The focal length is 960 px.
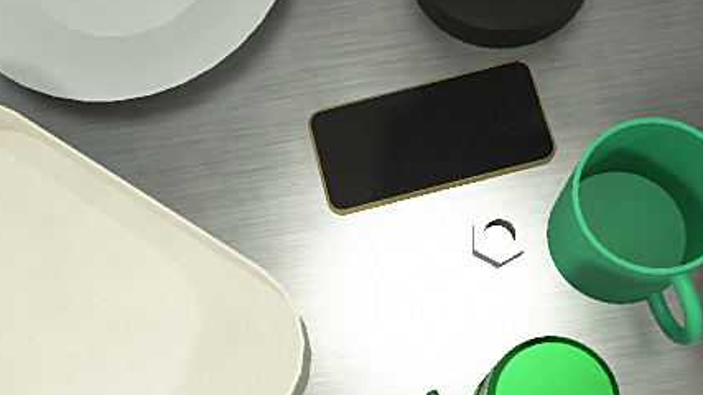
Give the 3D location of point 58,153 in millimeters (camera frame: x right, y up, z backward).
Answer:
(-199, 29, -649)

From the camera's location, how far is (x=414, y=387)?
59.6 centimetres

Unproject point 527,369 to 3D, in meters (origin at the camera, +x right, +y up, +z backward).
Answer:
(0.088, -0.086, -0.477)

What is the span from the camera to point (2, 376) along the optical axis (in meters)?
0.606

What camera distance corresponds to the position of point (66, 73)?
0.652 meters

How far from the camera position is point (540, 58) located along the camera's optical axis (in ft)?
2.152

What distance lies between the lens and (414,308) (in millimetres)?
611

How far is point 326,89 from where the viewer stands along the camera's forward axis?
657 millimetres

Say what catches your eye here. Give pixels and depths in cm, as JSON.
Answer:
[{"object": "nut", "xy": [502, 221], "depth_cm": 61.2}]

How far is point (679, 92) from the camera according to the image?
645mm

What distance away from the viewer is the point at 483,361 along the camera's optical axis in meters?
0.599
